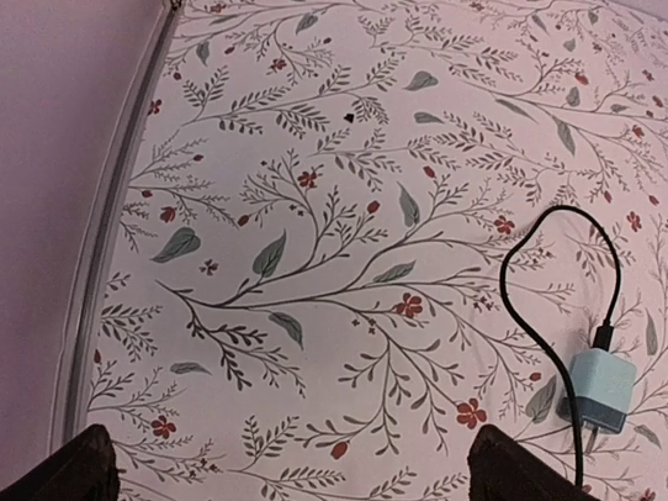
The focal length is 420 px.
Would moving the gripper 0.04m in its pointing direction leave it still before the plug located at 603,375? yes
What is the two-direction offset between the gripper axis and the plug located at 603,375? 7.3in right; 2.7in down
